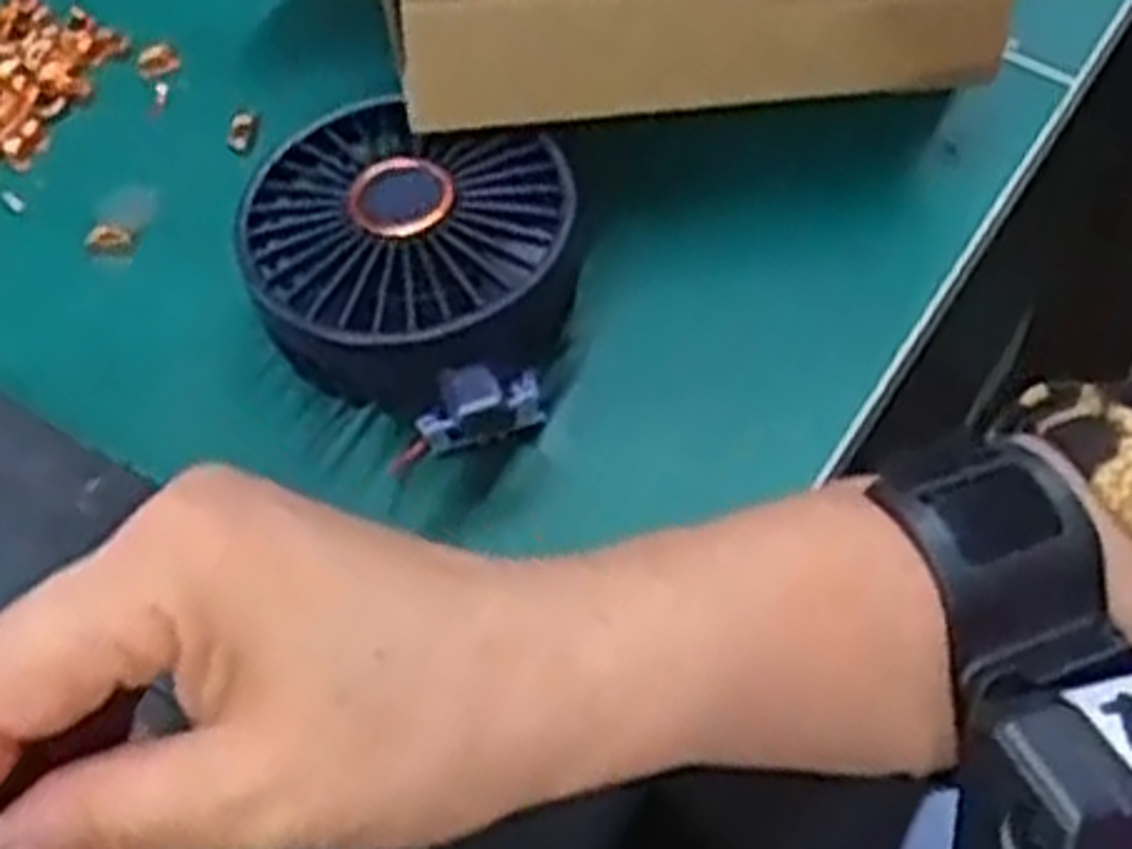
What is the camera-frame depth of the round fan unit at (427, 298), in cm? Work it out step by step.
Edge pixels: (397, 99), (397, 422)
True span across the view ≈ 8.6 cm
Span in pixels = 422 - 99 = 323 px
Focal length ≈ 1600 px
Depth = focal length * true span / span in pixels = 1600 * 8.6 / 323 = 42.6 cm
